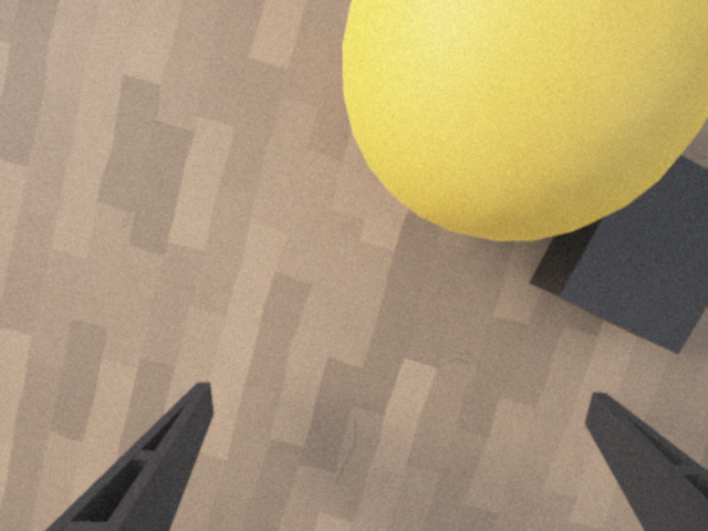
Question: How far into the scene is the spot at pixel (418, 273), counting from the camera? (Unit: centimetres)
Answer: Roughly 10.8 cm

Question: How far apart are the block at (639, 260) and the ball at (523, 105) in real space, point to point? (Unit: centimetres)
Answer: Roughly 5.7 cm

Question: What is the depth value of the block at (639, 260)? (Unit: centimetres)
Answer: Roughly 9.1 cm

